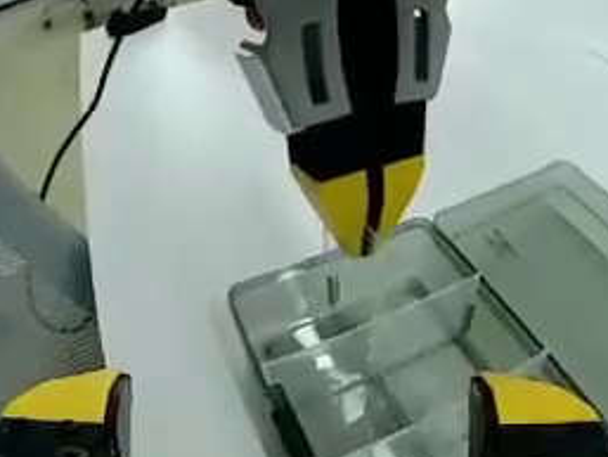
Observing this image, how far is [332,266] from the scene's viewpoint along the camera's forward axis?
266mm

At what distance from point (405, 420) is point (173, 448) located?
11.7 centimetres

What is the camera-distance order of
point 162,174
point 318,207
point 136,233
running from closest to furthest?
point 318,207, point 136,233, point 162,174

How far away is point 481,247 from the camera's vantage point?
0.280 metres

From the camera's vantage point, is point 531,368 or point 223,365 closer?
point 531,368

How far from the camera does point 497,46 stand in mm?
534

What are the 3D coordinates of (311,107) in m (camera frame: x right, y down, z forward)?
(0.003, -0.040, 0.162)

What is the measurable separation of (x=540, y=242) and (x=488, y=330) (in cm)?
8.1

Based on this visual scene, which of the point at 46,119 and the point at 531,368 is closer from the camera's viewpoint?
the point at 531,368

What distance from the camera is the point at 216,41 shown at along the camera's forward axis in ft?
1.993

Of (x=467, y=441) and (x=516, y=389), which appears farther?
(x=467, y=441)

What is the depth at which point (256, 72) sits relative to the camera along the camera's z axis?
0.153 m

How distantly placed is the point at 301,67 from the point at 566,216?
23.4cm

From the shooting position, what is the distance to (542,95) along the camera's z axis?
0.445 metres

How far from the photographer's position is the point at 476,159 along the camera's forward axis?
38.3 cm

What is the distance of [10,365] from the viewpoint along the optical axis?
0.242 m

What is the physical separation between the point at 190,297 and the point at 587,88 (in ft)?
1.441

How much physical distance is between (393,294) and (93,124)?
0.358 metres

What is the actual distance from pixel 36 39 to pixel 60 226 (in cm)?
346.5

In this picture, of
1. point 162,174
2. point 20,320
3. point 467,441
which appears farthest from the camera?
point 162,174

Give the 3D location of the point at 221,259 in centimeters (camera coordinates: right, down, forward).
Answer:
(-5.5, 2.1, 33.0)

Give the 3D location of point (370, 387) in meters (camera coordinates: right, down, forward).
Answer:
(0.035, 0.084, 0.253)

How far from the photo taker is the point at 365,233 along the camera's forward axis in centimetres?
20.2
